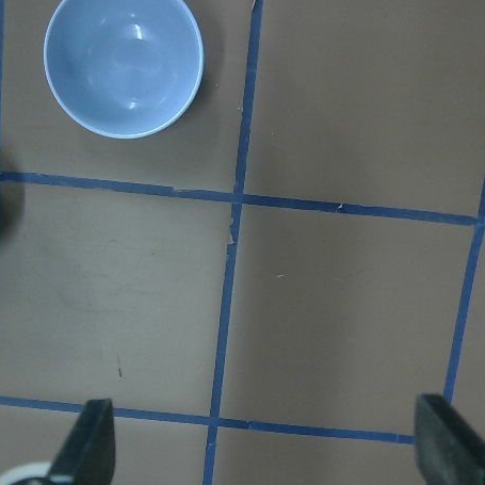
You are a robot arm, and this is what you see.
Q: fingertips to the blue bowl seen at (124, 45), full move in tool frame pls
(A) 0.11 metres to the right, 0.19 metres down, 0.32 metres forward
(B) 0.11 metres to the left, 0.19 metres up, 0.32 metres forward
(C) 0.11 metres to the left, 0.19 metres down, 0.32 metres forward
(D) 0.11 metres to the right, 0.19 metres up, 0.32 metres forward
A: B
